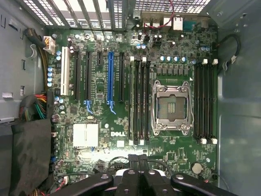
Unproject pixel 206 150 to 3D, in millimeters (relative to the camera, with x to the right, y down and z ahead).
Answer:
(150, 100, 313)

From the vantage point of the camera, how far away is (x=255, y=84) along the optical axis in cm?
23.0

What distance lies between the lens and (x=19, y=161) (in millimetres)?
190

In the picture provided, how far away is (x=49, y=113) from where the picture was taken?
28.0 centimetres

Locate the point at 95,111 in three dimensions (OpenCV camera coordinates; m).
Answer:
(-0.066, 0.022, 0.302)

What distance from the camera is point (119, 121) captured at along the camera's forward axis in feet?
0.997

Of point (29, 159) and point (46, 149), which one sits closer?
point (29, 159)

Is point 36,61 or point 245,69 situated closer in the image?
point 245,69

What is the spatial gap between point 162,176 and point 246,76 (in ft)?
0.769

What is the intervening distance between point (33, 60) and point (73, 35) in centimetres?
8.7

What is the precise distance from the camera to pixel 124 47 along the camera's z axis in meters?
0.307

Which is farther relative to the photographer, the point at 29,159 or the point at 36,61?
the point at 36,61

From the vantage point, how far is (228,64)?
28.9 cm

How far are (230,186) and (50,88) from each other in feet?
1.200

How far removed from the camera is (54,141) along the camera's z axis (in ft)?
0.959

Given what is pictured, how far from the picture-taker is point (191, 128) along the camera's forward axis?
0.310m

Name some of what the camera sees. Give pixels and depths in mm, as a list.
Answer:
- motherboard [106, 122]: 302 mm

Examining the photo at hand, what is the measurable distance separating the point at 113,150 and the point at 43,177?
0.395 feet
